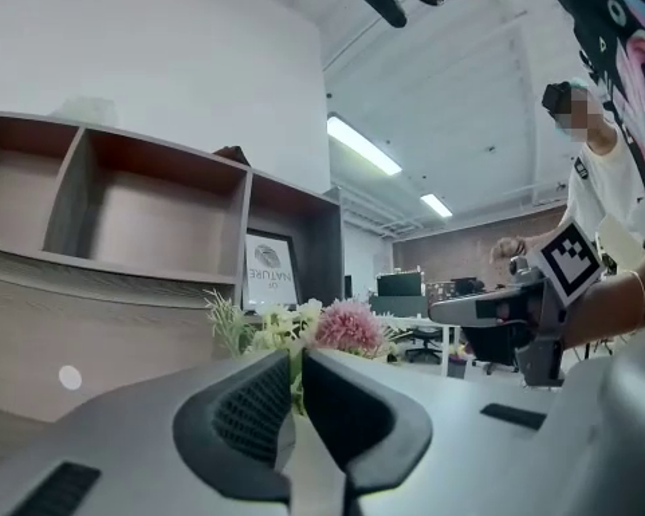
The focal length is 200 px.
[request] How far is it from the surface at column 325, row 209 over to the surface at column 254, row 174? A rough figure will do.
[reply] Measured point to point, the surface at column 325, row 209 and the surface at column 254, row 174 are 229 millimeters apart.
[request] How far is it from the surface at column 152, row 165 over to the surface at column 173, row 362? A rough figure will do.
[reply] Measured point to point, the surface at column 152, row 165 and the surface at column 173, row 362 are 376 millimeters apart.
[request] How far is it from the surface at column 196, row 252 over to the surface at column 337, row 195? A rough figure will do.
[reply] Measured point to point, the surface at column 196, row 252 and the surface at column 337, row 195 are 377 millimeters apart.
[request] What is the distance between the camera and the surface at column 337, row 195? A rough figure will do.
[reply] The camera sees the surface at column 337, row 195 at a depth of 533 millimeters.
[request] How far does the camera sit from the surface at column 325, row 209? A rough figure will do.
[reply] The surface at column 325, row 209 lies at roughly 542 millimeters from the camera.
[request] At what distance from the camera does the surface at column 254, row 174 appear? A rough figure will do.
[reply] The distance from the camera to the surface at column 254, row 174 comes out to 364 millimeters.
